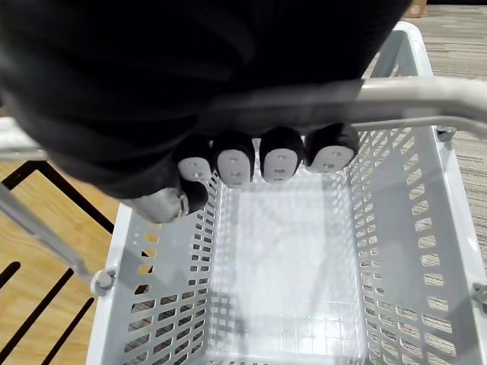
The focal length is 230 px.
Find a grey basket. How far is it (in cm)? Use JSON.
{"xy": [351, 266], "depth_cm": 32.9}
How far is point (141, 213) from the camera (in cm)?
9.2
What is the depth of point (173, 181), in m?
0.086
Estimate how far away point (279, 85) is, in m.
0.071
